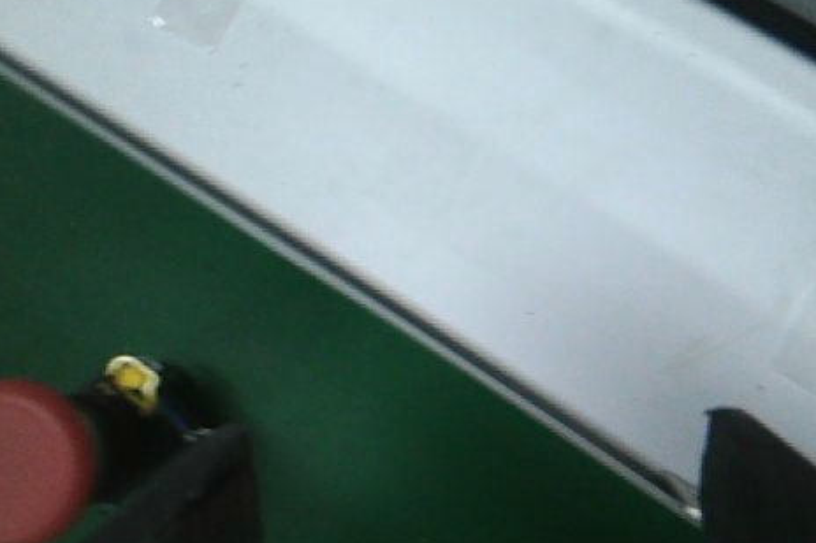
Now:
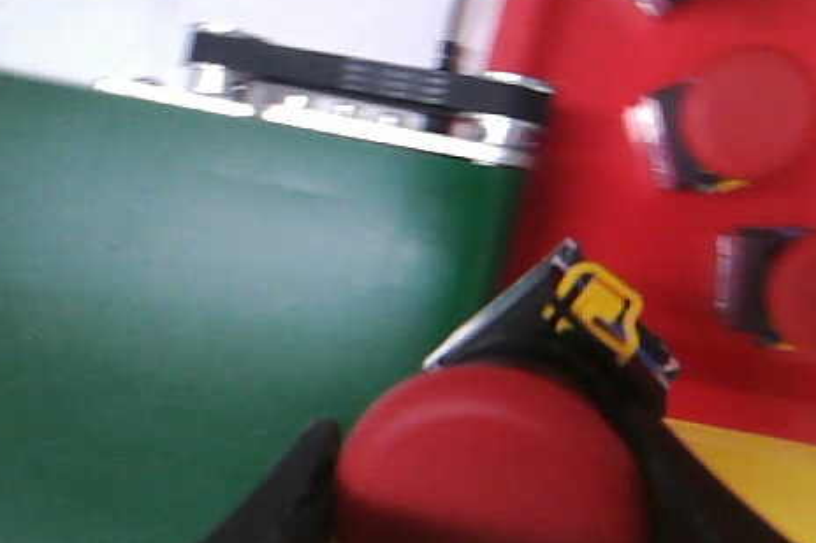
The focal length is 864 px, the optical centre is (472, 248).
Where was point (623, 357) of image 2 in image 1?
moved
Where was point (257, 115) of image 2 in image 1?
out of view
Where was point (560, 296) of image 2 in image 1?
moved
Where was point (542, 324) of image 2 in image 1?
moved
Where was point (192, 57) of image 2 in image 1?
hidden
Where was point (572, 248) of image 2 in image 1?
moved
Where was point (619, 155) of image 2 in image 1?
out of view
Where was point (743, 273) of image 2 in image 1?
out of view
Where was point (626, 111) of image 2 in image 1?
out of view
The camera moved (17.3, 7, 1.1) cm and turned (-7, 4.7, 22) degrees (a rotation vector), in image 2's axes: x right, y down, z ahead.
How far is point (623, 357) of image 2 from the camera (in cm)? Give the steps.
Match in image 1: it moved, so can't triangulate
Depth ≈ 12.5 cm
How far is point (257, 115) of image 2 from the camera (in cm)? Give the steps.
Match in image 1: out of view, so can't triangulate
Depth ≈ 24.8 cm
